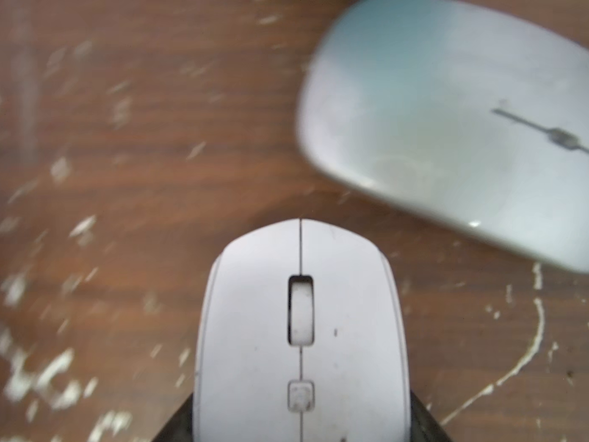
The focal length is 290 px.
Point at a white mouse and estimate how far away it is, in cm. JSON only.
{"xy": [302, 407], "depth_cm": 6.8}
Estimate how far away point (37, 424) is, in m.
0.098
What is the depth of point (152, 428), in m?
0.097
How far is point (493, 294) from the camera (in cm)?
9.6
